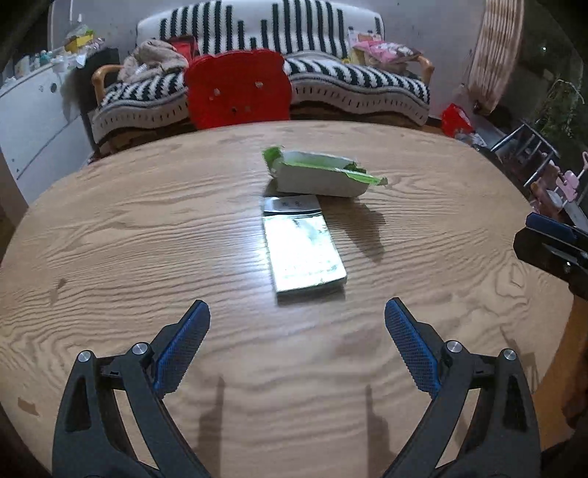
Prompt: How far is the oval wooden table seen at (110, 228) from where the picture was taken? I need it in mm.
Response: 202 mm

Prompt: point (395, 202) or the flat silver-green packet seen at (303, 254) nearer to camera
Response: The flat silver-green packet seen at (303, 254)

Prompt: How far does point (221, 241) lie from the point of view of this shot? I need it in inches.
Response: 8.0 in

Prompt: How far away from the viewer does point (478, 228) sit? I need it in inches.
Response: 9.5 in

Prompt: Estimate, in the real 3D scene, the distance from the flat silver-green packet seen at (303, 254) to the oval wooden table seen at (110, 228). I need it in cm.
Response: 22.8 cm

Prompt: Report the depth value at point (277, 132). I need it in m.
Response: 0.347 m

